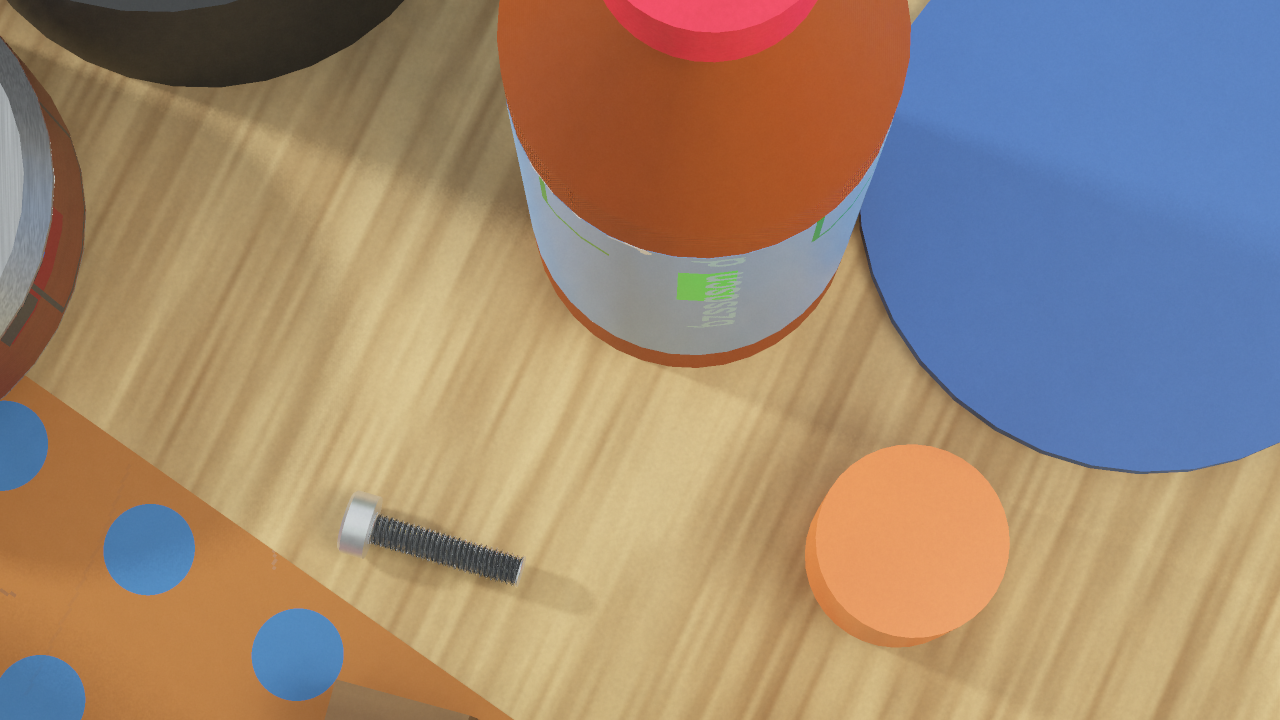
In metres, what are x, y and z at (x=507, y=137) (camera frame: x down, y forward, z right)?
(-0.041, 0.483, -0.024)

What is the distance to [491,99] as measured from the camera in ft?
1.588

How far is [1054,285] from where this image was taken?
1.555 ft

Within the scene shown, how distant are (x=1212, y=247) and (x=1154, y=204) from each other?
0.013 m

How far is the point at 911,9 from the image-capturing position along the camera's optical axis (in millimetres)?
486

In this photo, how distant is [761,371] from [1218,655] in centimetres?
9.5

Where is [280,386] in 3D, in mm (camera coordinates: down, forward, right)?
(5, 476, -64)

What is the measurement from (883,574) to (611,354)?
69 mm

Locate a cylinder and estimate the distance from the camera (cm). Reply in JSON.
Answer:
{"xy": [907, 546], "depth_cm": 43.9}

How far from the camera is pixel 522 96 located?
0.360 m

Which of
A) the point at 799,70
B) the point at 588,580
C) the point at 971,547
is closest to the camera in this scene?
the point at 799,70

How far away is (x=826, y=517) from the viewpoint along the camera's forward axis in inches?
17.33

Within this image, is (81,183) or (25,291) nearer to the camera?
(25,291)

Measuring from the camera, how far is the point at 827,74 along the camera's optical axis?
1.128 feet

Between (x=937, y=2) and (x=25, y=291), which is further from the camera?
(x=937, y=2)

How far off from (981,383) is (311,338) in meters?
0.120

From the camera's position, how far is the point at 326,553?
471 millimetres

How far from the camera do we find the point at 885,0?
356 millimetres
